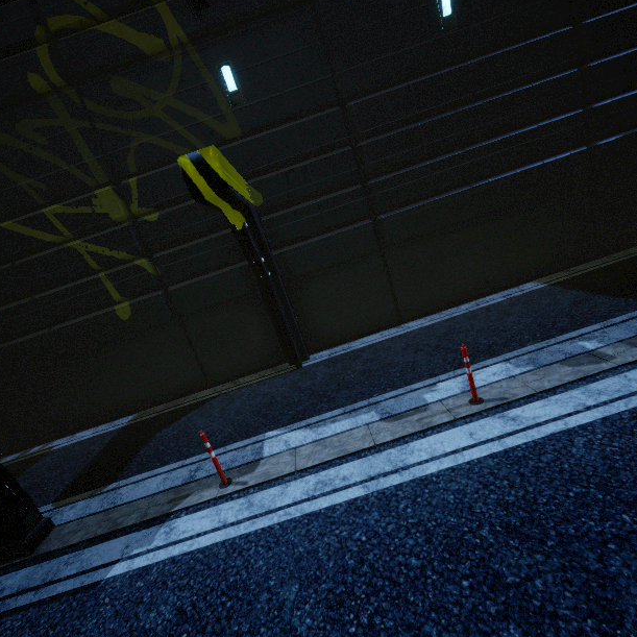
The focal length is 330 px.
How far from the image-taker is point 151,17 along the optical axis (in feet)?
25.1

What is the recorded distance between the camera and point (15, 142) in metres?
8.24

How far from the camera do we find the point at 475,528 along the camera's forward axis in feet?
10.7

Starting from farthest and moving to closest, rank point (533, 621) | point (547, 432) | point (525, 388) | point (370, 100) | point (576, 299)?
1. point (370, 100)
2. point (576, 299)
3. point (525, 388)
4. point (547, 432)
5. point (533, 621)

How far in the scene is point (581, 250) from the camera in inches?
380

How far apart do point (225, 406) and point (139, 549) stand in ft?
12.6

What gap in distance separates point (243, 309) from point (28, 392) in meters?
6.72

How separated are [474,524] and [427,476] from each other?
0.80 metres

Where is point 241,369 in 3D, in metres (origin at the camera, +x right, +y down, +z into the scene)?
(-2.28, 1.52, 9.87)

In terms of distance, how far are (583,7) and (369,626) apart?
13117 millimetres

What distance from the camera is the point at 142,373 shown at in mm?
9727

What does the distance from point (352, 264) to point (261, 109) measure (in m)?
4.50

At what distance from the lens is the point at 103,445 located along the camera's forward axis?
8280 mm

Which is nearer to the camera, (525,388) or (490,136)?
(525,388)

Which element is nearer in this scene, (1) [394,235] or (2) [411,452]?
(2) [411,452]

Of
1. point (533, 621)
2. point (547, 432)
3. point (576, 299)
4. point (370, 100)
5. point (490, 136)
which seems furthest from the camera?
point (490, 136)

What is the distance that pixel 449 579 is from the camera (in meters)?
2.91

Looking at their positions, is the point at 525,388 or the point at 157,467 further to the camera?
the point at 157,467

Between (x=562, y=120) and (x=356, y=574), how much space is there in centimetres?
1105

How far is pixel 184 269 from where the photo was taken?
8.93 m

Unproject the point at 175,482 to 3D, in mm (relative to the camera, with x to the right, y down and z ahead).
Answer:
(-2479, 2847, 5770)

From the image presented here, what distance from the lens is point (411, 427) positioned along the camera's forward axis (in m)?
5.03

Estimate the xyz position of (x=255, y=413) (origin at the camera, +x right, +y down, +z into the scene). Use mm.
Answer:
(-1361, 2074, 7257)
